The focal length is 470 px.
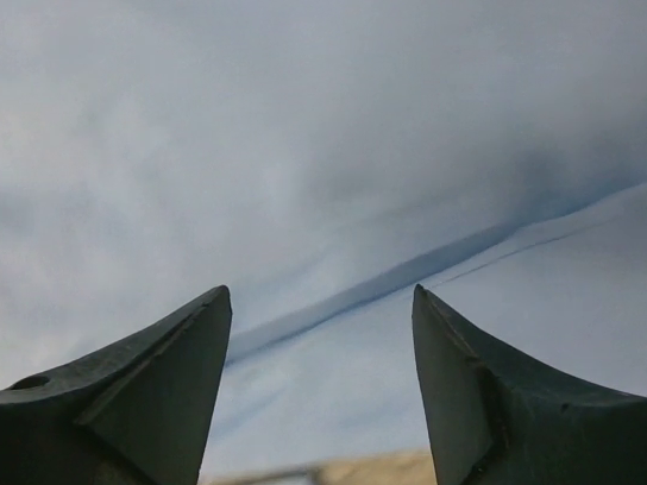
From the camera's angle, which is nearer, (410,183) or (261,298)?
(410,183)

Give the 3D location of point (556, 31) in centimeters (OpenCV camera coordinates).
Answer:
(7.8, -7.1, 15.4)

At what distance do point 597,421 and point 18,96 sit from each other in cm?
25.9

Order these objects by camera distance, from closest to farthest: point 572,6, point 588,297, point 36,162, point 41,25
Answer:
point 572,6 < point 588,297 < point 41,25 < point 36,162

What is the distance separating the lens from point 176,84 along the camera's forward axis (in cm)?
19.7

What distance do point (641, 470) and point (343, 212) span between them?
15.7 centimetres

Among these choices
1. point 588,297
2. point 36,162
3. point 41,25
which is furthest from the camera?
point 36,162

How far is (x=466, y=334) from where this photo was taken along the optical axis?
0.335 feet

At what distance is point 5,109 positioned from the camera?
22.4 cm

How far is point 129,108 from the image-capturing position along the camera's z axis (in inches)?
8.12

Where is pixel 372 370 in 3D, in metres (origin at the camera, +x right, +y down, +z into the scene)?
(0.023, 0.058, 0.213)

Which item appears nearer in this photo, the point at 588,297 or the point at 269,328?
the point at 588,297

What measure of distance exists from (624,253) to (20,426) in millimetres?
187

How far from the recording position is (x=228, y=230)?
0.211 meters

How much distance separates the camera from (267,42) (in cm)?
18.1

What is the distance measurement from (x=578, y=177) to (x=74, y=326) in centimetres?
25.4

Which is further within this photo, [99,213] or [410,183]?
[99,213]

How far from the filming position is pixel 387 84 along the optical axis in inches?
6.84

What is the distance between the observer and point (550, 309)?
18.3 cm

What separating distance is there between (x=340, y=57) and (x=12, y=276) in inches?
8.38

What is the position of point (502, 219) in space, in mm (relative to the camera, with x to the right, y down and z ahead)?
(69, -9, 177)

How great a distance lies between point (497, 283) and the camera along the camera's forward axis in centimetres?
18.5

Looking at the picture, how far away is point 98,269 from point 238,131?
0.108 m
